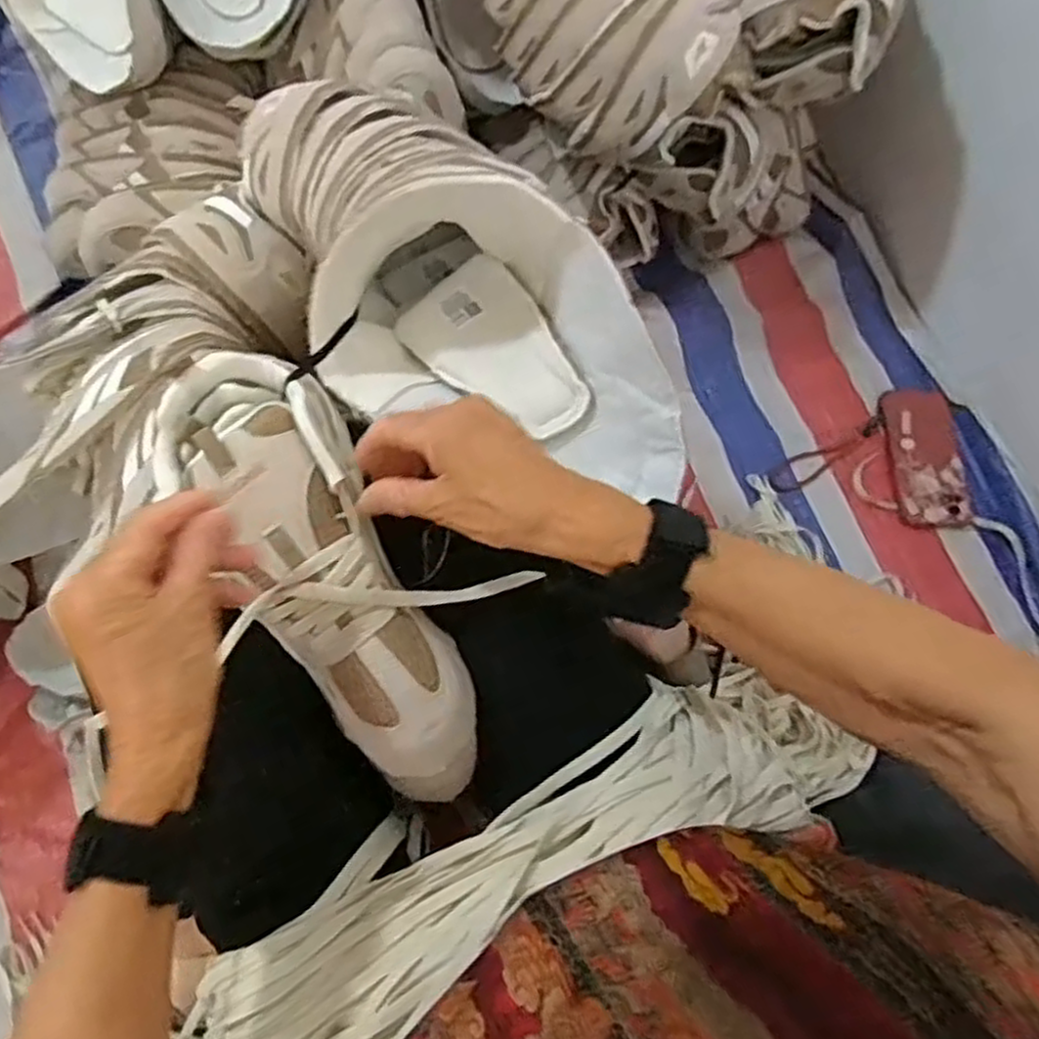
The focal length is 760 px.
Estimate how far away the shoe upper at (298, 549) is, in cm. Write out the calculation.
Edges: (173, 381), (474, 768)
True size across the view ≈ 27.0 cm
Size in pixels = √((474 − 173)² + (768 − 381)²) = 490 px
Depth = focal length × true size / size in pixels = 760 × 27.0 / 490 = 41.9 cm
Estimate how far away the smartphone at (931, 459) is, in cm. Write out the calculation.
Edges: (910, 389), (938, 529)
True size across the view ≈ 16.2 cm
Size in pixels = √((938 − 910)² + (529 − 389)²) = 143 px
Depth = focal length × true size / size in pixels = 760 × 16.2 / 143 = 86.1 cm
